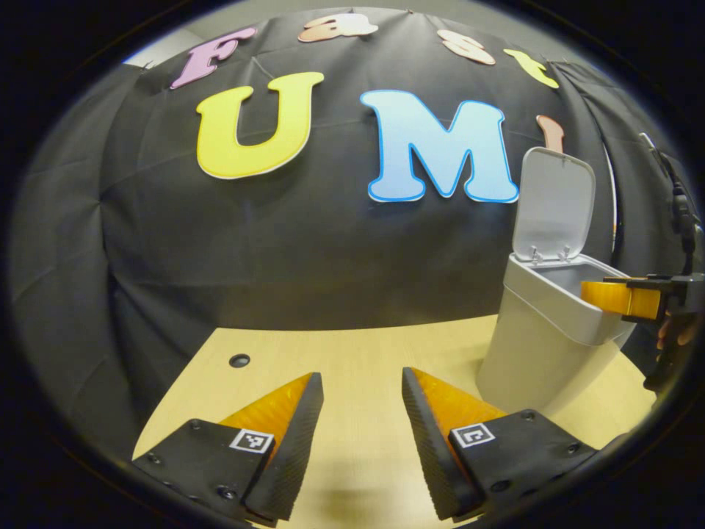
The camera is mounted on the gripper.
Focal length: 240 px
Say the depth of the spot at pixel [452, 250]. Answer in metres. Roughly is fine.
0.52 m

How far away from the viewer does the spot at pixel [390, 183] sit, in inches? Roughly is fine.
19 in

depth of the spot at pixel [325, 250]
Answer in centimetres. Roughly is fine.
54 cm

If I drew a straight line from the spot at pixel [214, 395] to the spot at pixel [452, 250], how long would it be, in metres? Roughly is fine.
0.66 m

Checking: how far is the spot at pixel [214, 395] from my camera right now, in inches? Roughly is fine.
14 in

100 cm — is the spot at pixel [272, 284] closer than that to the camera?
yes

